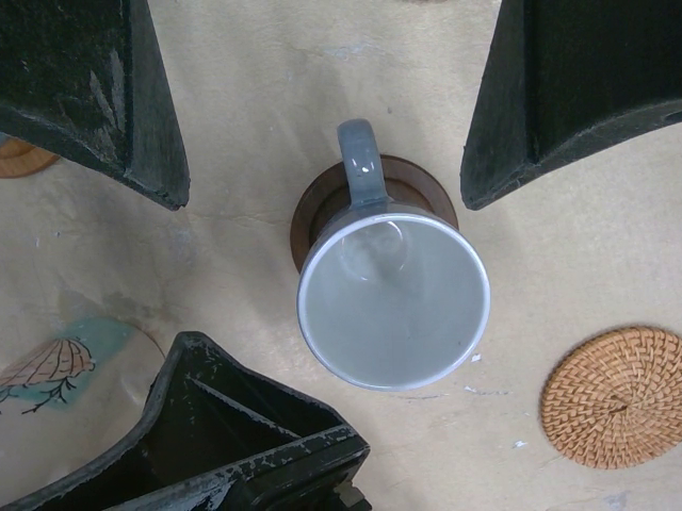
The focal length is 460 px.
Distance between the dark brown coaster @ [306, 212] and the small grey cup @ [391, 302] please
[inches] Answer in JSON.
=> {"value_in": 2.6}
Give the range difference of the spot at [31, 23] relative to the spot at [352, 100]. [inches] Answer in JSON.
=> {"value_in": -6.5}
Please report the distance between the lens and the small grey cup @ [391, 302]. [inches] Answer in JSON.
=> {"value_in": 8.9}
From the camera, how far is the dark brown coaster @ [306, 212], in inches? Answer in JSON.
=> {"value_in": 9.6}
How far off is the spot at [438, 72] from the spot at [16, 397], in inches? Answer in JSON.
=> {"value_in": 9.3}
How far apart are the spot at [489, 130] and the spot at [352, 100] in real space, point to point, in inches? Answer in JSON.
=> {"value_in": 4.8}
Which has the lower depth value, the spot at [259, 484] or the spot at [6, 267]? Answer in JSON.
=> {"value": "spot at [259, 484]"}
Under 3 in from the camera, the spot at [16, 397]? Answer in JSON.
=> {"value": false}
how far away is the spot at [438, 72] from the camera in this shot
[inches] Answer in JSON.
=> {"value_in": 9.0}
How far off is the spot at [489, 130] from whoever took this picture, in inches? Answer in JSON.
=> {"value_in": 4.9}
